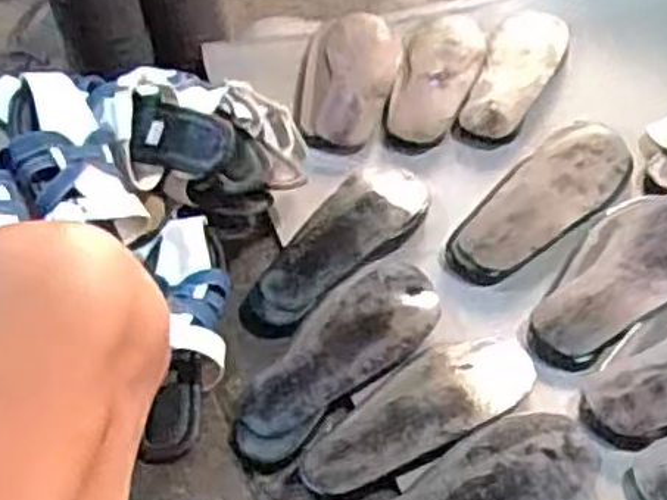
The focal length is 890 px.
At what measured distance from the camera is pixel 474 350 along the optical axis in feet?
2.695

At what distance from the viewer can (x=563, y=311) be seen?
0.854 m

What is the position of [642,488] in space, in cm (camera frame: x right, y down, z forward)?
(25.3, 19.5, 71.4)

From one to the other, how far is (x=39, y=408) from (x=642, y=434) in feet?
1.669

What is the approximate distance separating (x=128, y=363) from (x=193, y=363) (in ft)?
1.096

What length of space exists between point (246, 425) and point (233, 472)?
44mm

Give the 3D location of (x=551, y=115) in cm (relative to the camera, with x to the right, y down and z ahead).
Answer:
(25.3, -15.6, 103.4)

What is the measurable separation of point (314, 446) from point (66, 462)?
1.125 ft

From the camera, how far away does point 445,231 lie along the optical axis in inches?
36.77

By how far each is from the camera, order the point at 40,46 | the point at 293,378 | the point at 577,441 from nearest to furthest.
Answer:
the point at 577,441, the point at 293,378, the point at 40,46

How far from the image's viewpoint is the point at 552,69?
43.12 inches

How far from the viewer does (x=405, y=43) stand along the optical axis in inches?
44.02

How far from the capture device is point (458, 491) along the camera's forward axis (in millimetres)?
707

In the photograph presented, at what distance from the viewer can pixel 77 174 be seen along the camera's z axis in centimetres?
80.6

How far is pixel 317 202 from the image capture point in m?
0.971

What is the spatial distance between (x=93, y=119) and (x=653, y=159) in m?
0.600

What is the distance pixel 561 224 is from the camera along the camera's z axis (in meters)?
0.939

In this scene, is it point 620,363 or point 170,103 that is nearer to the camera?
point 620,363

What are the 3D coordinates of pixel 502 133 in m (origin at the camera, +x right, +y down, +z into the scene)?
(0.198, -0.137, 1.045)

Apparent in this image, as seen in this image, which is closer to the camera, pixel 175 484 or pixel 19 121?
pixel 175 484

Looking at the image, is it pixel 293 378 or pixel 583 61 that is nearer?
pixel 293 378

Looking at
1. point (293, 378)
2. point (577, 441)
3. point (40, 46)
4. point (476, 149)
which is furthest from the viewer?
point (40, 46)

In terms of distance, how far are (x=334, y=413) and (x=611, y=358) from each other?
26.0cm
